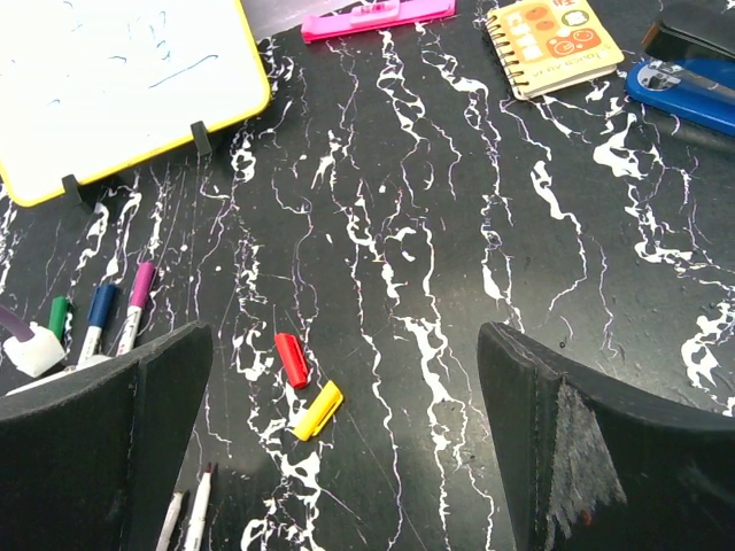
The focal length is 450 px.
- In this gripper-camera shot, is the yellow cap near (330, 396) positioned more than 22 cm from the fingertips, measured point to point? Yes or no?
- No
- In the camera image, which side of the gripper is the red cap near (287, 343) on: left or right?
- Left
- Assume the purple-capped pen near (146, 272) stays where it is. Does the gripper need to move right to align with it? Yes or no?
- No
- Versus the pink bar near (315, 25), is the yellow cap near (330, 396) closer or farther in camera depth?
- Closer
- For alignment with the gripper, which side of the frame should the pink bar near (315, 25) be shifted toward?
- Right
